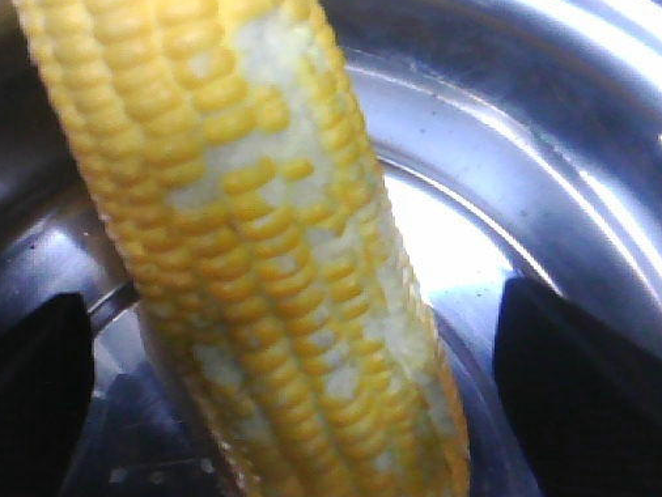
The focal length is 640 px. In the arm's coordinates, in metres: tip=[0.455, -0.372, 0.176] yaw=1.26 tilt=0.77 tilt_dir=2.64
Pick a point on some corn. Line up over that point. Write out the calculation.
Corn: pixel (186, 55)
Going straight down, the gripper lands at: (290, 330)
Offset right in the picture ≈ -0.023 m
Offset up in the picture ≈ 0.028 m
Picture right, in the arm's axes = (cos(yaw), sin(yaw)) = (cos(1.26), sin(1.26)) = (0.306, 0.952)
Picture up, in the arm's axes = (-sin(yaw), cos(yaw)) = (-0.952, 0.306)
Move = offset right × picture right + offset up × picture up = -0.023 × (0.306, 0.952) + 0.028 × (-0.952, 0.306) = (-0.034, -0.013) m
New position = tip + move = (0.455, -0.372) + (-0.034, -0.013) = (0.421, -0.385) m
Length of the move = √((-0.034)² + (-0.013)²) = 0.036 m
Lined up before moving (within 0.02 m)? 0.036 ≥ 0.02, so no
